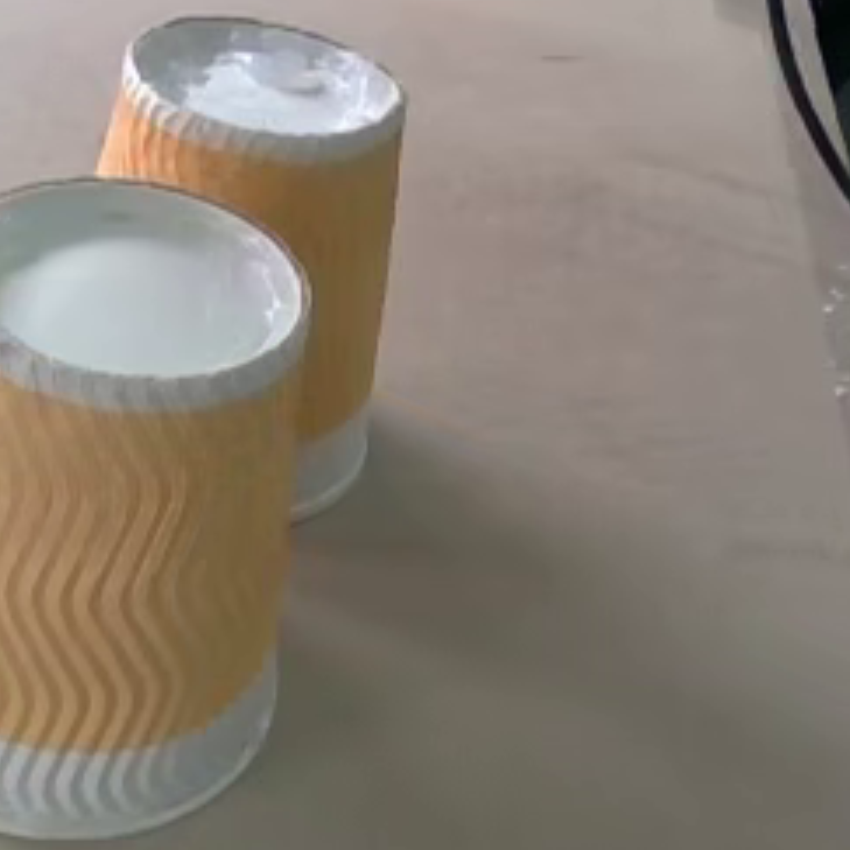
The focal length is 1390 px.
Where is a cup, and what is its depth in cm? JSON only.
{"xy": [120, 327], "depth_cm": 20.1}
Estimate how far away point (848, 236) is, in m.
0.445
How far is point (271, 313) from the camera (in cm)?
21.1
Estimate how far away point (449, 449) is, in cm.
32.0
